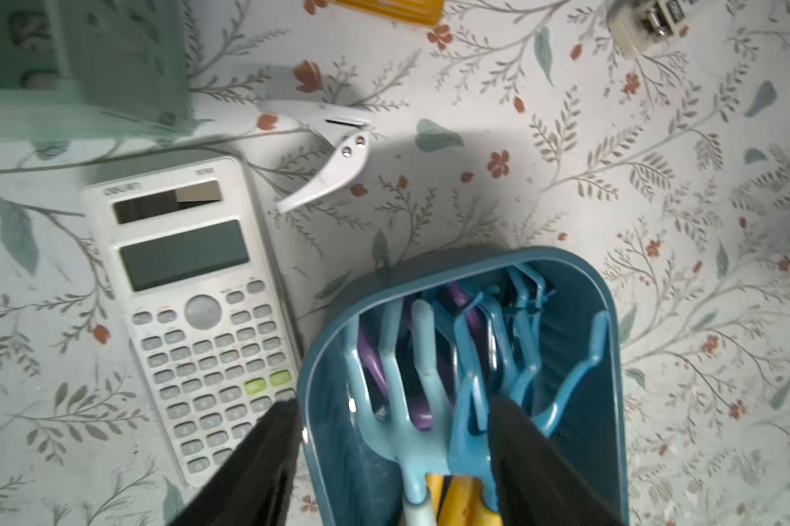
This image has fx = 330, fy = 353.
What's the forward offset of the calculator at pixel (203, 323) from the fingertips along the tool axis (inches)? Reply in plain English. Projected onto the approach axis, the distance from the fingertips to the calculator at pixel (203, 323) comes to 3 in.
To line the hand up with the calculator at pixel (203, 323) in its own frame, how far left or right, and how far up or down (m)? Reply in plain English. In gripper coordinates, pointing the fingers straight at the calculator at pixel (203, 323) calls for a shift of 0.10 m left and 0.03 m down.
